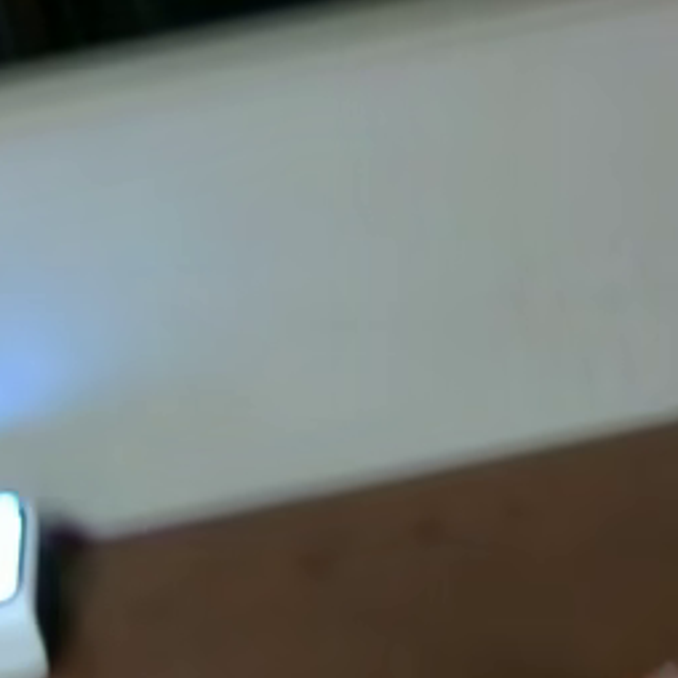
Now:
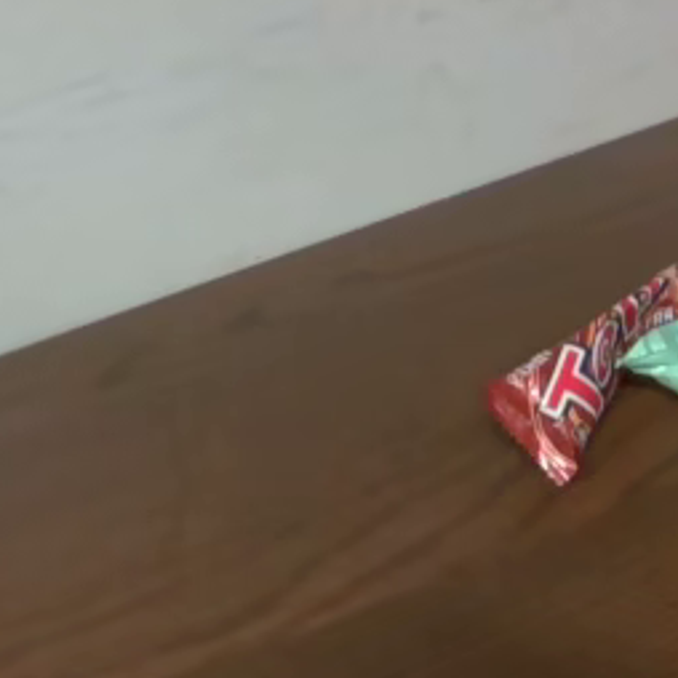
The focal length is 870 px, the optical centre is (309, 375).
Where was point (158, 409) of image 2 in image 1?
[358, 615]
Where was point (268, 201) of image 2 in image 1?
[454, 424]
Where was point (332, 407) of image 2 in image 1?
[500, 654]
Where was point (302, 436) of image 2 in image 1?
[476, 677]
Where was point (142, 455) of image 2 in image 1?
[347, 659]
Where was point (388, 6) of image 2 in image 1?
[582, 292]
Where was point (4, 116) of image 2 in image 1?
[263, 347]
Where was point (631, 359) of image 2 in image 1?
out of view
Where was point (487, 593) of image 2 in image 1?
out of view
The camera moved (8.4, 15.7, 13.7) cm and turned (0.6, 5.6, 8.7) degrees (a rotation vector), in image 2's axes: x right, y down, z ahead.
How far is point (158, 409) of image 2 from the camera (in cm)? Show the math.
Match in image 1: (358, 615)
Lens distortion: small
Without the rotation = (358, 615) rotated by (-0.6, -5.6, -8.7) degrees = (310, 620)
Shift in y = 620 − 409 = 211 px
Pixels from centre = 620 − 375 = 245 px
Depth = (focal length × move down − pixels from centre × move ahead) / shift = (870 × 15.7 − 245 × 13.7) / 211 = (13659 − 3356.5) / 211 = 10302.5 / 211 = 48.8 cm
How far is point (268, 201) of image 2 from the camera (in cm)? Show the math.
Match in image 1: (454, 424)
Lens distortion: small
Without the rotation = (454, 424) rotated by (-0.6, -5.6, -8.7) degrees = (374, 417)
Shift in y = 417 − 201 = 216 px
Pixels from centre = 417 − 375 = 42 px
Depth = (focal length × move down − pixels from centre × move ahead) / shift = (870 × 15.7 − 42 × 13.7) / 216 = (13659 − 575.4) / 216 = 13083.6 / 216 = 60.6 cm
